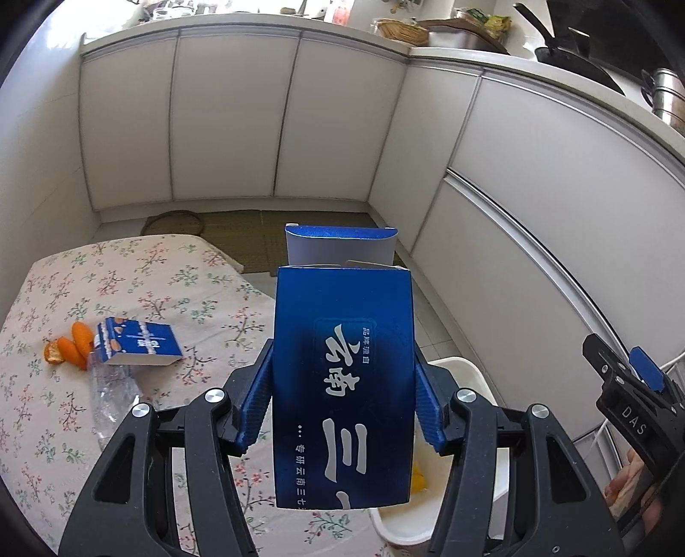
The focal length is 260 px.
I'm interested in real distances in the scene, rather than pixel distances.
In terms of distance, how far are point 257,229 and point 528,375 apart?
95.9 cm

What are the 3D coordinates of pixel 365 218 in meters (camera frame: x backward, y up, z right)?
(-1.147, 0.273, 0.105)

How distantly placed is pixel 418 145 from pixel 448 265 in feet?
1.32

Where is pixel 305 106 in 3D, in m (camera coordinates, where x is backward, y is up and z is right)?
(-0.755, 0.593, -0.125)

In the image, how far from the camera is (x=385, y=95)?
791 mm

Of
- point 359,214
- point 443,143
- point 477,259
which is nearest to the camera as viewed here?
point 477,259

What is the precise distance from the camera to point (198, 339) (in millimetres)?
296

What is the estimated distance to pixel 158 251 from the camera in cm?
37.9

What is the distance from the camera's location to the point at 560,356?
0.37 metres

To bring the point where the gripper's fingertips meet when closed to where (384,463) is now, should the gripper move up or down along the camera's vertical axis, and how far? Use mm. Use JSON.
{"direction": "down", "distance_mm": 36}

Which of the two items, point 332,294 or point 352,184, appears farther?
point 352,184

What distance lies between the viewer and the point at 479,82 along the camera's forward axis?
1.538ft

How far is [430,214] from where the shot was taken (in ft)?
2.45

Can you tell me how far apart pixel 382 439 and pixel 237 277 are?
371mm

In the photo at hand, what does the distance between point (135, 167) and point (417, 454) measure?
1.20 m

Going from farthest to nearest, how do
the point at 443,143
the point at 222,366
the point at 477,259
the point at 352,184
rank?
the point at 352,184, the point at 443,143, the point at 477,259, the point at 222,366

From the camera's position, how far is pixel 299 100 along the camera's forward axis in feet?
2.40

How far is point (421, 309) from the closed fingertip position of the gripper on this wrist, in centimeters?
73.2

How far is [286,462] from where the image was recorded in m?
0.08

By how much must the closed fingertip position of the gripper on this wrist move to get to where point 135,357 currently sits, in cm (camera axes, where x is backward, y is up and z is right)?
(-8.1, -4.8, -22.3)

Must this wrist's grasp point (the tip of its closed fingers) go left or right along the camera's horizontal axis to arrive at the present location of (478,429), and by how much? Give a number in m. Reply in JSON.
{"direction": "right", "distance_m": 0.038}

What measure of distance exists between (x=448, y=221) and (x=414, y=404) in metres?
0.68

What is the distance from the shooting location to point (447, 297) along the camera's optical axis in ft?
2.31

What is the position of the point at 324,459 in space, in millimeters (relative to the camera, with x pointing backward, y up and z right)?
(-84, -68, -7)

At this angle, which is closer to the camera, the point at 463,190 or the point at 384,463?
the point at 384,463

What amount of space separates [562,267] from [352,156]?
0.82m
